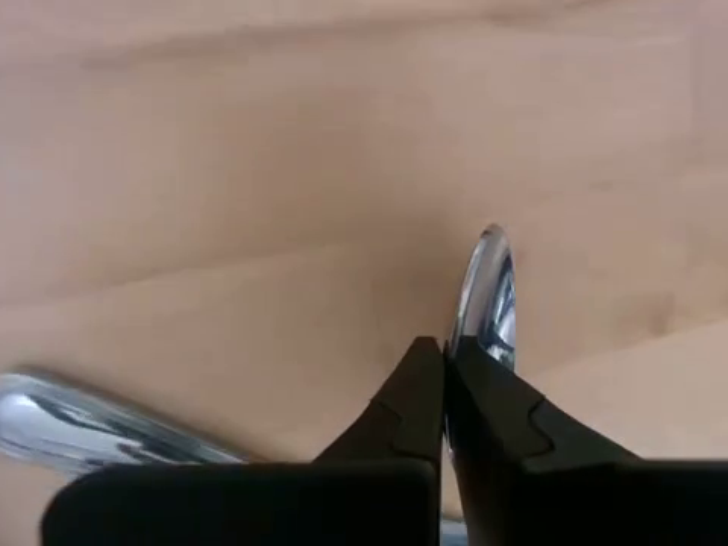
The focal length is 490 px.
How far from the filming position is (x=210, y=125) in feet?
0.341

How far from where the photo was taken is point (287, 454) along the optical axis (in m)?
0.124

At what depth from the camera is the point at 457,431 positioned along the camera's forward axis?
86mm

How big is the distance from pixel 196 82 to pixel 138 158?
0.064ft

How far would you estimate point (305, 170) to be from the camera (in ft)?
0.358

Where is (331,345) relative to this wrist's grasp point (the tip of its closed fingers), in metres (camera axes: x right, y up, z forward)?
(-0.026, 0.003, 0.011)

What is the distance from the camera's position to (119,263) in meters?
0.107

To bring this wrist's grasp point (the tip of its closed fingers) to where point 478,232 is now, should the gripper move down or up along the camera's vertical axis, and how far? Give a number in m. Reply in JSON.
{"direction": "up", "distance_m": 0.030}

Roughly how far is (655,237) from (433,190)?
0.065 m

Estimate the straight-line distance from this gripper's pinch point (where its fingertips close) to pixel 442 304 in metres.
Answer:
0.018

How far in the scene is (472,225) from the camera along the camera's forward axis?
0.387ft

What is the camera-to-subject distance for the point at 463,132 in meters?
0.112

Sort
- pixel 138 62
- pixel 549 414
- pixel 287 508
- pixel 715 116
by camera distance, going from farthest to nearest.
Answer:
pixel 715 116, pixel 138 62, pixel 549 414, pixel 287 508

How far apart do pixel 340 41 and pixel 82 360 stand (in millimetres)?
88

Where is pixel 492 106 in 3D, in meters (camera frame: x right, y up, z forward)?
(0.030, 0.038, 0.112)

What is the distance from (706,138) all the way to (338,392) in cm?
11.6

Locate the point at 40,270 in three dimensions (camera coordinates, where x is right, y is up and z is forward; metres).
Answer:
(-0.067, 0.000, 0.105)

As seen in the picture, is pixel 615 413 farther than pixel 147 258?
Yes

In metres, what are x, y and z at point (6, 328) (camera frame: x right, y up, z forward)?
(-0.074, -0.012, 0.107)

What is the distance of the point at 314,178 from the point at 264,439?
0.211 ft

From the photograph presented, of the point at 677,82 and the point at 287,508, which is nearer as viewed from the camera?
the point at 287,508

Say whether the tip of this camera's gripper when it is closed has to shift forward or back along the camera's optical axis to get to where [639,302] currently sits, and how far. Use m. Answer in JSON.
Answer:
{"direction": "forward", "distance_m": 0.023}

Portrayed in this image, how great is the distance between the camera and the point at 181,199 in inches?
4.19

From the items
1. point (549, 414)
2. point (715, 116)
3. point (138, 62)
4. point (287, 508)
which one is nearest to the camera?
point (287, 508)

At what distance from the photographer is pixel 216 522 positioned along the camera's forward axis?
0.036 m

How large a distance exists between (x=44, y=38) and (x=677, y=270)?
157 mm

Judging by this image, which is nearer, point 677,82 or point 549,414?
point 549,414
